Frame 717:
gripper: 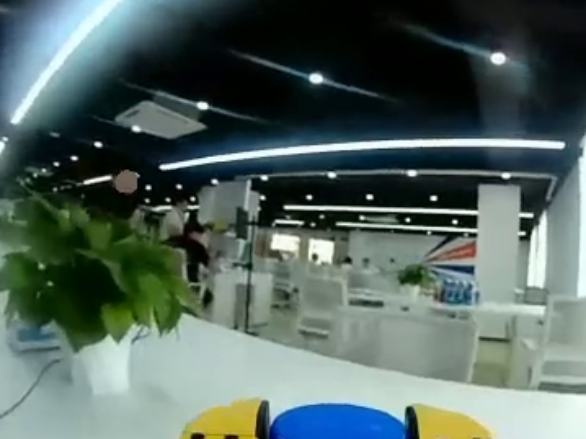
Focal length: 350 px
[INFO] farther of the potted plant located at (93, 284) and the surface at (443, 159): the surface at (443, 159)
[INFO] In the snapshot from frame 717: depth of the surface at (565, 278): 10.2 feet
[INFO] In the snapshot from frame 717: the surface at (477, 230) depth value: 14.5 feet
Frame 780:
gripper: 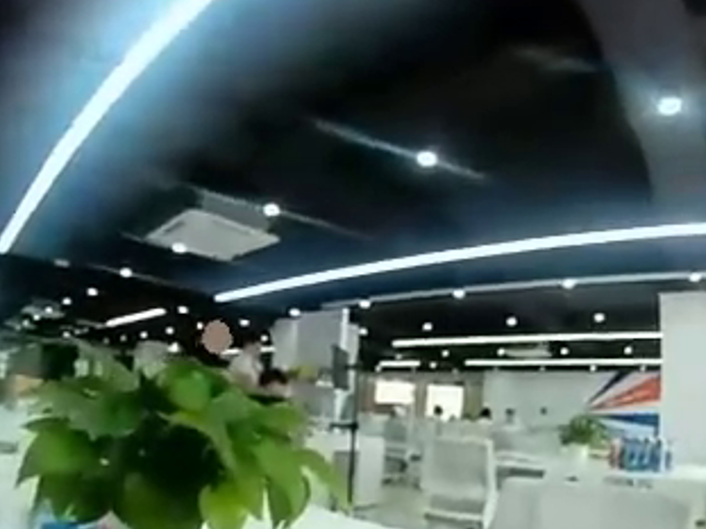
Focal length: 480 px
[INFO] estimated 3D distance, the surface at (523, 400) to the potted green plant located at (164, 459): 16.0 feet
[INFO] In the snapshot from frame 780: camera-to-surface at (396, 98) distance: 9.1 feet
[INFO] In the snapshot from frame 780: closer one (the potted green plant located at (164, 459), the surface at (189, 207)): the potted green plant located at (164, 459)
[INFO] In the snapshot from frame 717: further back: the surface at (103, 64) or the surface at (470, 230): the surface at (470, 230)
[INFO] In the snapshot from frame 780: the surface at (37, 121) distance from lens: 8.9 feet
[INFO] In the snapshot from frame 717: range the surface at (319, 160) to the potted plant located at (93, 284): 14.3 feet
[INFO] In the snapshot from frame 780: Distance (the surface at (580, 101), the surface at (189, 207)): 10.0 feet
